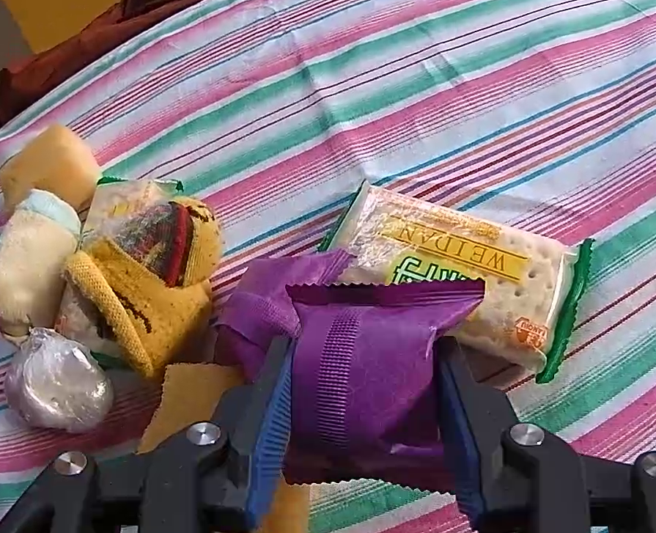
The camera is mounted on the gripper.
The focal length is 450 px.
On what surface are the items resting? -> A multicoloured striped cloth
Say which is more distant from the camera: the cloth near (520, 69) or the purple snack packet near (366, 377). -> The cloth.
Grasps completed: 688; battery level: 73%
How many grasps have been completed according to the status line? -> The status line reports 688 completed grasps.
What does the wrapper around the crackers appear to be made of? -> The wrapper appears to be made of thin, transparent plastic.
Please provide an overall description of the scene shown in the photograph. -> A black gripper with blue inner pads is positioned around a purple packet above a striped cloth. Another purple packet and a clear packet of crackers with green ends lie close behind it. To the left is a group of assorted items, including yellow and cream fabric pieces and a shiny silvery bundle.
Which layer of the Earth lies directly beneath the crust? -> The mantle lies directly beneath the Earth's crust.
